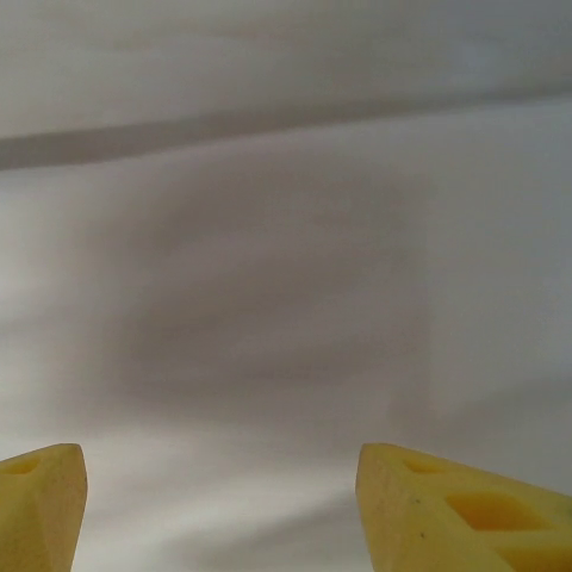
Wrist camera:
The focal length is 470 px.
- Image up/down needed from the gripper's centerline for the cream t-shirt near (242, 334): up
